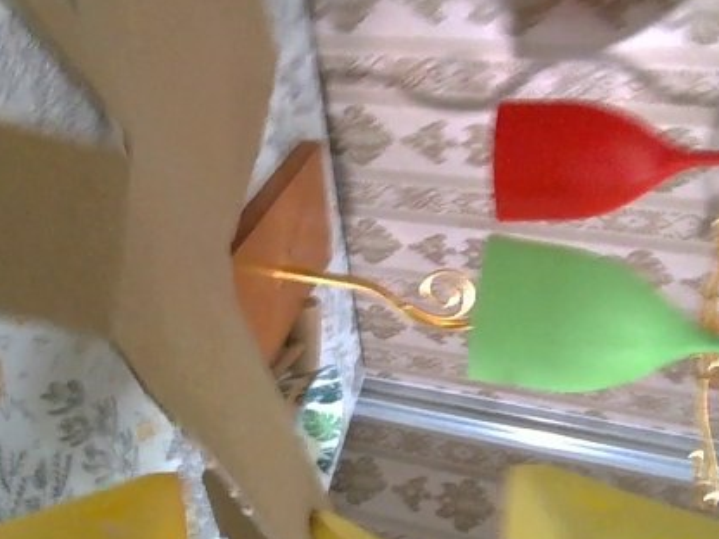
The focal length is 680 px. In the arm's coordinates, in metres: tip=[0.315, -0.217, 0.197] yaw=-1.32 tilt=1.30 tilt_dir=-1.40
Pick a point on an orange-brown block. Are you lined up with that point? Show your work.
Orange-brown block: pixel (289, 213)
Going straight down, the gripper lands: left of the image
Gap right in the image ≈ 0.366 m
Gap up in the image ≈ -0.150 m
Image right, in the arm's axes = (cos(yaw), sin(yaw)) = (cos(-1.32), sin(-1.32)) = (0.248, -0.969)
Image up, in the arm's axes = (-sin(yaw), cos(yaw)) = (0.969, 0.248)
Move = gap right × image right + gap up × image up = 0.366 × (0.248, -0.969) + (-0.150) × (0.969, 0.248) = (-0.055, -0.392) m
Target = tip + move = (0.315, -0.217) + (-0.055, -0.392) = (0.260, -0.609) m
Length of the move = √((-0.055)² + (-0.392)²) = 0.396 m
Lined up (within 0.02 m)? 0.396 ≥ 0.02, so no
